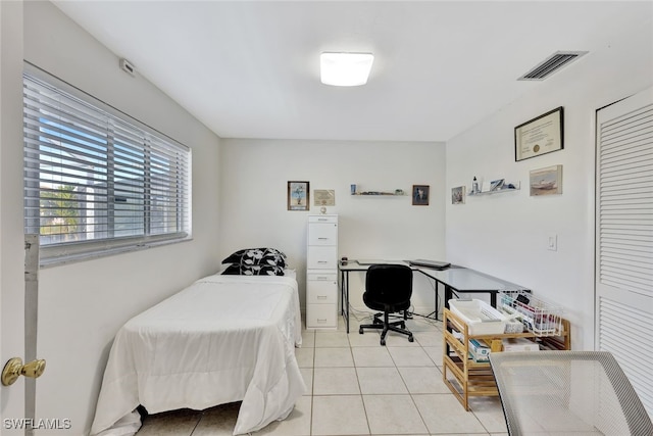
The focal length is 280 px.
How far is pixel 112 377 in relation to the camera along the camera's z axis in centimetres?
173

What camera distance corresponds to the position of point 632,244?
5.19ft

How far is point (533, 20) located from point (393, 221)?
9.09 ft

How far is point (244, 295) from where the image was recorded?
8.21 feet

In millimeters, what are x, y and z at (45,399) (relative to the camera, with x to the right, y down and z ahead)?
(-1431, 925, 1403)

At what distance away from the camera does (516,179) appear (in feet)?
8.41

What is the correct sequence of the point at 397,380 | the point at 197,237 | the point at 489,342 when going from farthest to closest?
the point at 197,237 → the point at 397,380 → the point at 489,342

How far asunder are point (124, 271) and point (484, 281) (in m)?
3.11

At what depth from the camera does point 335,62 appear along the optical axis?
73.1 inches

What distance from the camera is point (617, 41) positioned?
1637 millimetres

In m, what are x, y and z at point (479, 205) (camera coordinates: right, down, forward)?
(1.78, -0.14, 3.21)

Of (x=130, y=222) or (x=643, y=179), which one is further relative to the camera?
(x=130, y=222)

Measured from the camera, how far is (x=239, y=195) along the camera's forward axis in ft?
12.9

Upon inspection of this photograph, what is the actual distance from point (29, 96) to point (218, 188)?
2.55 m

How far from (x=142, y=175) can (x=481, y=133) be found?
11.3 feet

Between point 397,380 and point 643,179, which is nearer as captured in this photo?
point 643,179

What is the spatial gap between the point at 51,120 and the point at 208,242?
2.25 m

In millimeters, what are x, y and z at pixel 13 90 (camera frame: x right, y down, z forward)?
(-818, -333, 721)

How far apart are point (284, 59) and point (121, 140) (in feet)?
4.22

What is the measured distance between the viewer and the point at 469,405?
6.86ft

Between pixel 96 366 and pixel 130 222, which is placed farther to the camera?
pixel 130 222

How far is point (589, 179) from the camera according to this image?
1.84 m

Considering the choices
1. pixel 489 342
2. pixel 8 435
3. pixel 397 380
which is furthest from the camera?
pixel 397 380
